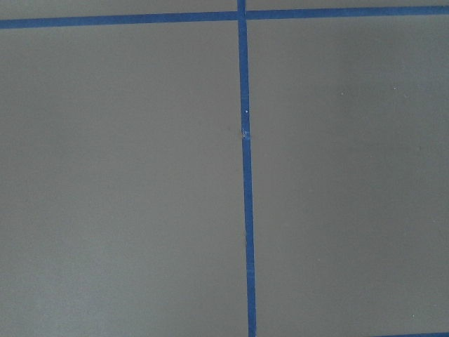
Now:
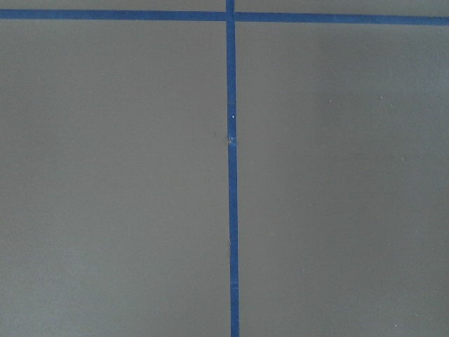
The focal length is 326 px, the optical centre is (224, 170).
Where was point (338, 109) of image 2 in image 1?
[350, 101]
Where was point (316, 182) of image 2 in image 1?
[329, 173]
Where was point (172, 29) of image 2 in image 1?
[186, 30]
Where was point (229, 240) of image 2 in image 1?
[244, 231]
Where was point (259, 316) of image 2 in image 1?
[276, 305]
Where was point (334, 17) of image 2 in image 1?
[345, 10]
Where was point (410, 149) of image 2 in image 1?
[425, 139]
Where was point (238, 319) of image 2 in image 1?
[255, 307]
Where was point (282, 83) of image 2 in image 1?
[294, 77]
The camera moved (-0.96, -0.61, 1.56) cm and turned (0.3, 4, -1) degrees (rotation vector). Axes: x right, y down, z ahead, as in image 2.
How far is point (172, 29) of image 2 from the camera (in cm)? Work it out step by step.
In image 1: (186, 30)
Lens distortion: small
Without the rotation = (186, 30) rotated by (-0.3, -4, 1) degrees = (165, 30)
Shift in x = 165 - 172 = -7 px, too small to triangulate
Depth: about 35.9 cm
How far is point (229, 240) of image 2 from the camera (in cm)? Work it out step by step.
In image 1: (244, 231)
Lens distortion: small
Without the rotation = (244, 231) rotated by (-0.3, -4, 1) degrees = (220, 233)
Shift in x = 220 - 229 = -9 px, too small to triangulate
Depth: about 38.5 cm
